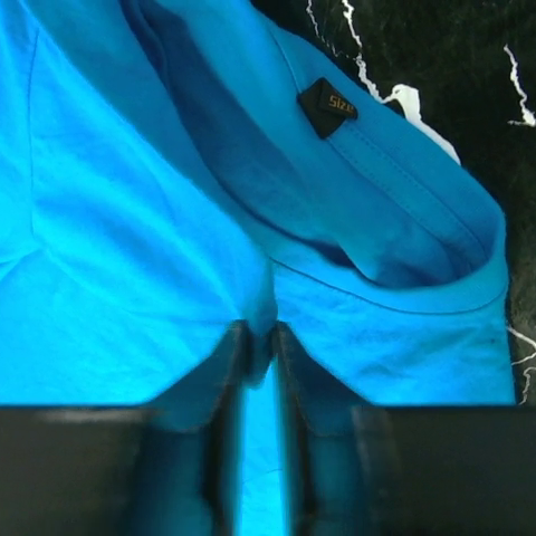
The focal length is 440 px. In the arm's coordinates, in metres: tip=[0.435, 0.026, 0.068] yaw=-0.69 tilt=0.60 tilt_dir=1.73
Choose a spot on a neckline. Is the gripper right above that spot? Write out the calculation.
Neckline: at (394, 303)
Going straight down, the gripper lands at: (259, 329)
Offset right in the picture: about 0.035 m
Offset up in the picture: about -0.006 m, after correcting for the viewing angle (in raw pixels, the point is above the landing spot)
Picture right, in the arm's axes = (cos(yaw), sin(yaw)) = (cos(-0.69), sin(-0.69)) = (0.771, -0.637)
Picture up, in the arm's axes = (-sin(yaw), cos(yaw)) = (0.637, 0.771)
Move = offset right * picture right + offset up * picture up = 0.035 * (0.771, -0.637) + (-0.006) * (0.637, 0.771) = (0.023, -0.027) m
New position = tip + move = (0.435, 0.026) + (0.023, -0.027) = (0.458, -0.001) m
Length of the move = sqrt(0.023^2 + (-0.027)^2) = 0.035 m
Lined up (within 0.02 m)? 0.035 >= 0.02, so no
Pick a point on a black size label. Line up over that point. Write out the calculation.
Black size label: at (327, 106)
Going straight down, the gripper lands at: (259, 329)
Offset right in the picture: about 0.004 m
Offset up in the picture: about 0.067 m
Picture right, in the arm's axes = (cos(yaw), sin(yaw)) = (cos(-0.69), sin(-0.69)) = (0.771, -0.637)
Picture up, in the arm's axes = (-sin(yaw), cos(yaw)) = (0.637, 0.771)
Move = offset right * picture right + offset up * picture up = 0.004 * (0.771, -0.637) + 0.067 * (0.637, 0.771) = (0.046, 0.049) m
New position = tip + move = (0.435, 0.026) + (0.046, 0.049) = (0.481, 0.075) m
Length of the move = sqrt(0.046^2 + 0.049^2) = 0.067 m
Lined up already (within 0.02 m)? 0.067 >= 0.02, so no
